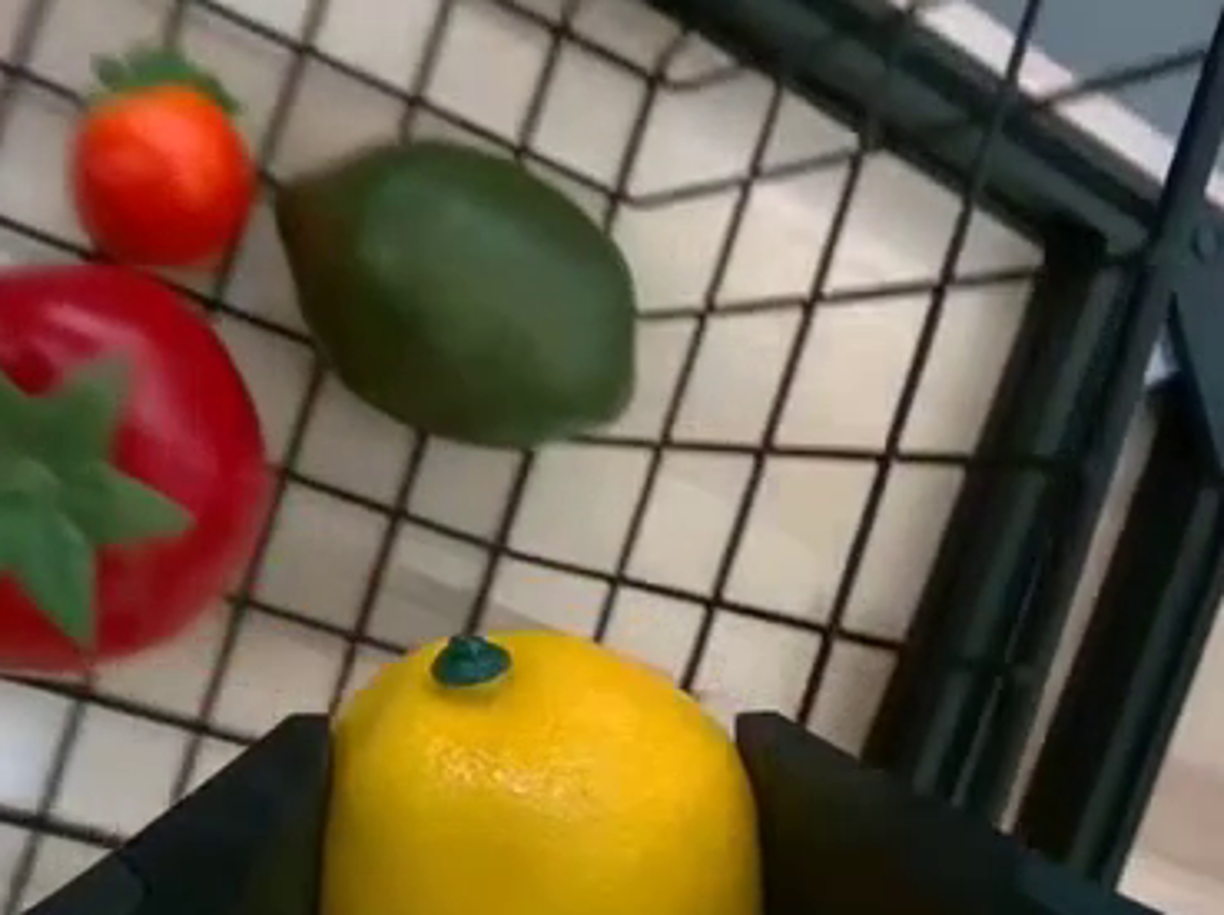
> Suppose the picture is spun 180°: on which side of the red tomato near (x=51, y=319) does the green fruit near (x=466, y=280) land, left or right?
left
> In a mirror-image copy of this picture, where would the red tomato near (x=51, y=319) be relative to the green fruit near (x=466, y=280): left or right?
right
